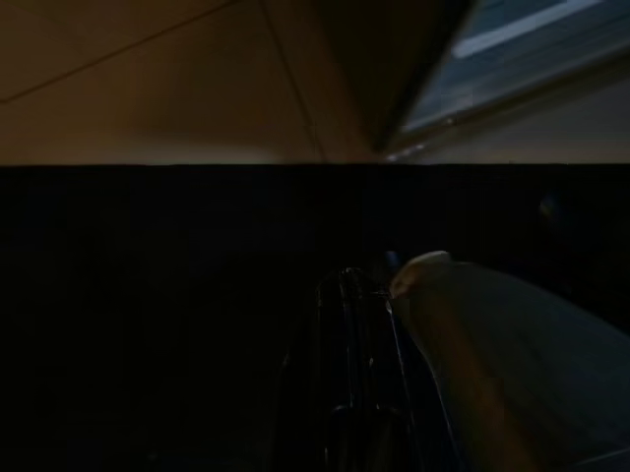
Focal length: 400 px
<question>What is the distance between the camera and pixel <414, 431> in centimetres?</question>
<answer>Estimated at 6.4 cm.</answer>
<question>What depth does the camera see pixel <490, 161> at in centimetres?</question>
<answer>62.4 cm, roughly.</answer>
<question>I need to know: is pixel <445, 173> over 30 cm from the camera?</question>
<answer>Yes</answer>
<question>Please determine how far apart pixel <263, 39> and pixel <490, 161> are. [centimetres]</question>
<answer>It's about 42.9 cm.</answer>
<question>Depth of pixel <575, 56> from the viewer in centimetres?</question>
<answer>Roughly 53.2 cm.</answer>
<question>depth of pixel <339, 144>
[centimetres]</question>
<answer>Maybe 63.9 cm.</answer>
<question>depth from camera for pixel <263, 39>
[centimetres]</question>
<answer>65.6 cm.</answer>
<question>How far do you reckon pixel <575, 56> is from pixel <339, 144> in centimetres?</question>
<answer>It's about 35.2 cm.</answer>
